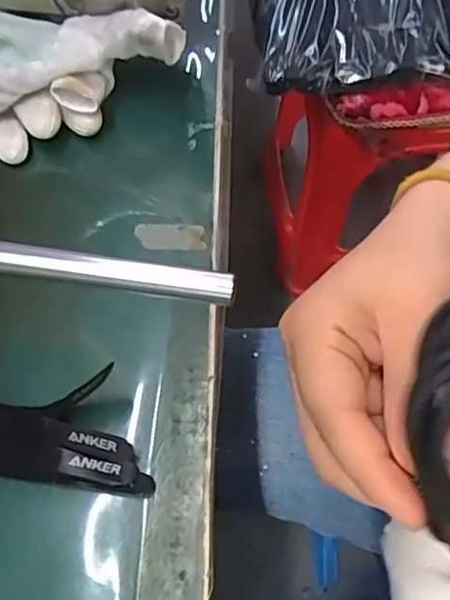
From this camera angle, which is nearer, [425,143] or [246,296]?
[425,143]

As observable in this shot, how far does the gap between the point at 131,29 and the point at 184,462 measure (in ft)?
0.66

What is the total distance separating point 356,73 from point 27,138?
1.546 ft

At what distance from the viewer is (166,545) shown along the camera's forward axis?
0.24m

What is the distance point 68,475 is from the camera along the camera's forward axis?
250mm

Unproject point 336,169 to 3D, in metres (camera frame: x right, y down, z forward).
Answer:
(0.170, -0.199, 0.899)

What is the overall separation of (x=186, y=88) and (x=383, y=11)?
16.64 inches

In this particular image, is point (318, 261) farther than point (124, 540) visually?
Yes

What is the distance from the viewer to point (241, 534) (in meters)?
0.65

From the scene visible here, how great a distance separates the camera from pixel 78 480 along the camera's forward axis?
24.9 cm

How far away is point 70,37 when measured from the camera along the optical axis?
0.987 ft

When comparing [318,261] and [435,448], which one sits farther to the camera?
[318,261]

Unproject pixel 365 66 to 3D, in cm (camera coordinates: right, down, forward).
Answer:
(16.0, -26.4, 67.0)

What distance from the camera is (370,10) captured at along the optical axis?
687mm

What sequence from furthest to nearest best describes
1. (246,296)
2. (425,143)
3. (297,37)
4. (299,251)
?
1. (246,296)
2. (299,251)
3. (425,143)
4. (297,37)

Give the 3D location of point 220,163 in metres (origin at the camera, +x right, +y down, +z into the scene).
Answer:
(-0.002, -0.073, 0.319)

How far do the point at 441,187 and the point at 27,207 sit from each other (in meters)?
0.21

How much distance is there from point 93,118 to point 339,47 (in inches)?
17.61

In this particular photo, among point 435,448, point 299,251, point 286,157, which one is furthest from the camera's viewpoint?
point 286,157

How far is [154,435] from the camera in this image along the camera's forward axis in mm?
261

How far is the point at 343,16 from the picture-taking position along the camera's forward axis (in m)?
0.68

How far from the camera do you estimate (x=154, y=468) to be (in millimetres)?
256

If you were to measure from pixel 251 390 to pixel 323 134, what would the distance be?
50.7 centimetres
